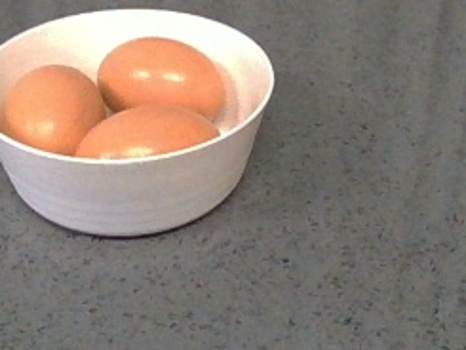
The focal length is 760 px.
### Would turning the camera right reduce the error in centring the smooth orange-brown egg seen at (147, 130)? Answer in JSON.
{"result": "no"}

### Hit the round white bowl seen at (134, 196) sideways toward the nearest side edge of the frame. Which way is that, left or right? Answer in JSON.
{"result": "left"}

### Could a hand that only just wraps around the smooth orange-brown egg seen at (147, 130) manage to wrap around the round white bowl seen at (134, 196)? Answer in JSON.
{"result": "no"}

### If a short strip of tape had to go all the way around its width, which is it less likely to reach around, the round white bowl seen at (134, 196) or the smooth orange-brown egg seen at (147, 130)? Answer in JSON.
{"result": "the round white bowl"}

